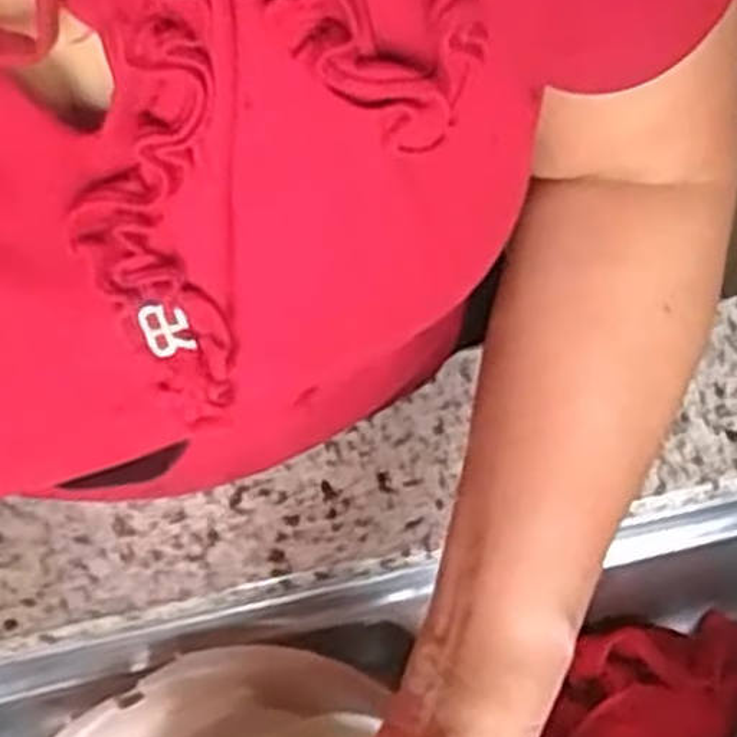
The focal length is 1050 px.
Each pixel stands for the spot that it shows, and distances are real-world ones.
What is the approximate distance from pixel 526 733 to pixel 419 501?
0.671 feet

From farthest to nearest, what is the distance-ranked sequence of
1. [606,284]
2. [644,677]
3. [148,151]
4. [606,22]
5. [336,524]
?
[644,677], [336,524], [606,284], [606,22], [148,151]

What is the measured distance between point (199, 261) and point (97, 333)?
32mm

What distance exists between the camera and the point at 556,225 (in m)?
0.352

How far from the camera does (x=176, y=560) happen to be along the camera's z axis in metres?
0.537

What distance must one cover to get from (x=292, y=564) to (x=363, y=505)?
0.147 feet

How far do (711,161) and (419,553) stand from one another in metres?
0.259

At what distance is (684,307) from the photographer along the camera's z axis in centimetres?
35.2

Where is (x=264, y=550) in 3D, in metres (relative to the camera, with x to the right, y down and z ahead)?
(-0.050, 0.090, 0.535)

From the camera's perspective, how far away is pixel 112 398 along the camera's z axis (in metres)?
0.300

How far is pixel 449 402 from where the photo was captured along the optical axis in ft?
1.808

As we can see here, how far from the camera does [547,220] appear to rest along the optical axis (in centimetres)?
35.5

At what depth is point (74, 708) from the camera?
2.247 feet

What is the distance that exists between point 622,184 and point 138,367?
168 millimetres

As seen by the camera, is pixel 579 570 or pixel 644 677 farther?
pixel 644 677

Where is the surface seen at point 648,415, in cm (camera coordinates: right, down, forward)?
(9.7, 1.6, 35.2)

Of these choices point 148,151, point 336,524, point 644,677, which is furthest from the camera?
point 644,677

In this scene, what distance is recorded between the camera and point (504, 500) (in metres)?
0.355

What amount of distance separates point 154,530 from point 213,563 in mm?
35

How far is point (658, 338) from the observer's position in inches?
13.81

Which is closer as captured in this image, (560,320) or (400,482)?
(560,320)

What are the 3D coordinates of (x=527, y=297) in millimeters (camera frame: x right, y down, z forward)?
(56, -25, 359)

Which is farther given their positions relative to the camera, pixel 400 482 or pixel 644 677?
pixel 644 677
